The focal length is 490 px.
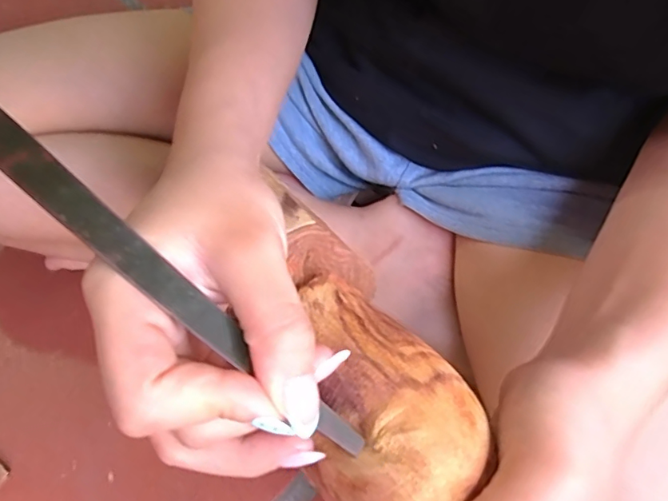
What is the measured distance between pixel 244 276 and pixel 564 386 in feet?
0.383

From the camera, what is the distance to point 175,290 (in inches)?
6.05

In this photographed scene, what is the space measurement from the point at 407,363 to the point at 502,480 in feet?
0.143

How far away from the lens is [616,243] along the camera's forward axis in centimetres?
25.4

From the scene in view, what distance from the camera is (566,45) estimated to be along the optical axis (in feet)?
0.800

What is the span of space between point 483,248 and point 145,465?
0.930 ft

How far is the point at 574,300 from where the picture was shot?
0.245 metres

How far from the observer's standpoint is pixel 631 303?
0.709 ft

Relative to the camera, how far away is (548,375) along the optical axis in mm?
188

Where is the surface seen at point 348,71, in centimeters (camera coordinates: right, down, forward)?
(1.0, -12.8, 33.8)

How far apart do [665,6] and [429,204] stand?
181 millimetres

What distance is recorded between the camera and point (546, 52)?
0.257 m

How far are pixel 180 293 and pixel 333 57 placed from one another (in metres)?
0.242

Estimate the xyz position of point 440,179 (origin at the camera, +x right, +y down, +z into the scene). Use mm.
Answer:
(75, -53, 357)

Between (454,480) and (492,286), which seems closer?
(454,480)

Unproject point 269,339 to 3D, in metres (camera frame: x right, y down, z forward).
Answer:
(-0.020, 0.026, 0.149)

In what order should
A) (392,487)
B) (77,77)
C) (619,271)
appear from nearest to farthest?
(392,487) < (619,271) < (77,77)

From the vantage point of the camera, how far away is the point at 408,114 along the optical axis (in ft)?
1.101

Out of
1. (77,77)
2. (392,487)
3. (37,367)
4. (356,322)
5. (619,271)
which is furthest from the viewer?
(37,367)

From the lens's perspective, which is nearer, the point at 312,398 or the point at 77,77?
the point at 312,398

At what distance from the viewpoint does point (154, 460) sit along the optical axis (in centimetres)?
36.1

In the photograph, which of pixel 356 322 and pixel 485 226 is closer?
pixel 356 322

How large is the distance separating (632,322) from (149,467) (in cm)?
31.8
